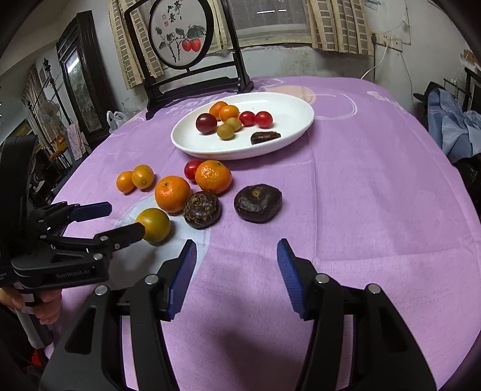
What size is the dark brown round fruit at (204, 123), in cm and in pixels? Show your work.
Real span ≈ 3.9 cm
Endpoints: (195, 123), (217, 123)
Span in the image = 217 − 195 = 22 px
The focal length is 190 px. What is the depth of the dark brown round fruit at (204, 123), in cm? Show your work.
Distance from the camera = focal length × real span / span in the image = 190 × 3.9 / 22 = 33.7 cm
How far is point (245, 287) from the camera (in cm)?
13.9
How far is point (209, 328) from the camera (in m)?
0.118
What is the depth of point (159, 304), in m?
0.064
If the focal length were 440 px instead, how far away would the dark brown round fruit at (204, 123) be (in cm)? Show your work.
Distance from the camera = focal length × real span / span in the image = 440 × 3.9 / 22 = 78.0 cm
